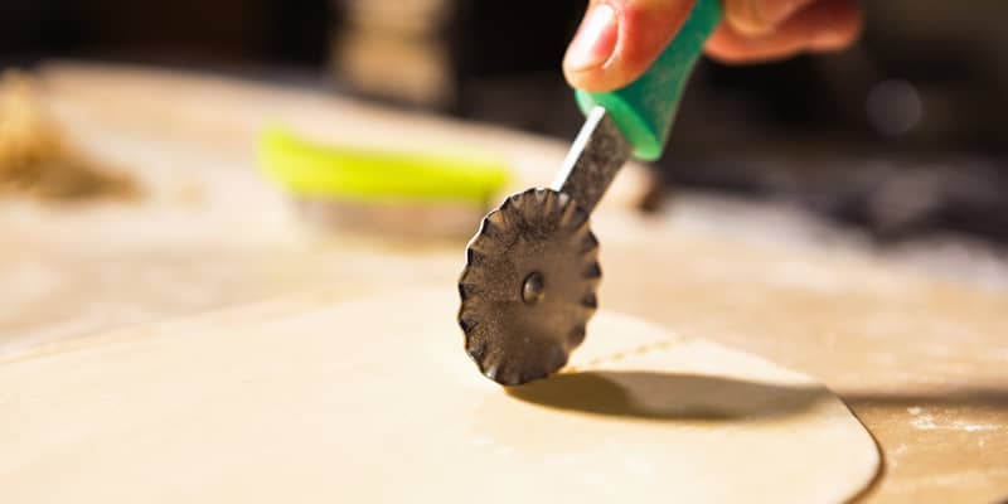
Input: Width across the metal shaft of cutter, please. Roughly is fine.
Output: roughly 11 mm
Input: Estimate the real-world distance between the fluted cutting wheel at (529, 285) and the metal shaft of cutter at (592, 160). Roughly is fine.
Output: roughly 32 mm
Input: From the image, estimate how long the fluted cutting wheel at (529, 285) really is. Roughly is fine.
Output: roughly 39 mm
